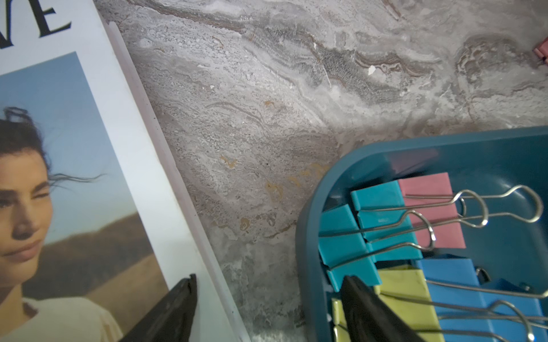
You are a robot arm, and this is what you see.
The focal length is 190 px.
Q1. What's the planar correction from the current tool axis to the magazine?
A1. 0.081 meters left, 0.019 meters up

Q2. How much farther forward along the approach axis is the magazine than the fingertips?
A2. approximately 0.006 meters

